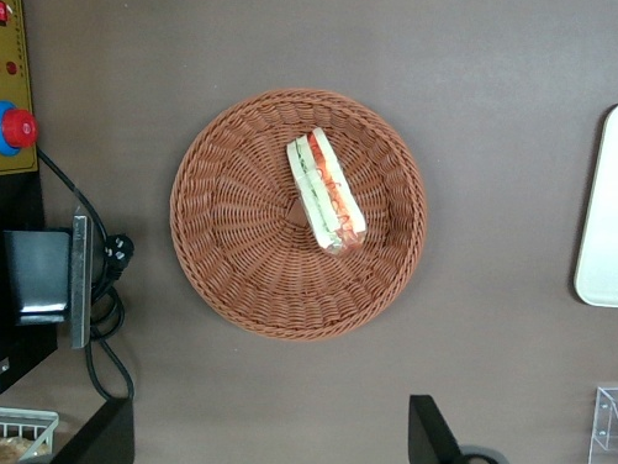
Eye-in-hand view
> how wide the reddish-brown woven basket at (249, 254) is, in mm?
291 millimeters
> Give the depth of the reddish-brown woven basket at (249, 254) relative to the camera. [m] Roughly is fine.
0.59 meters
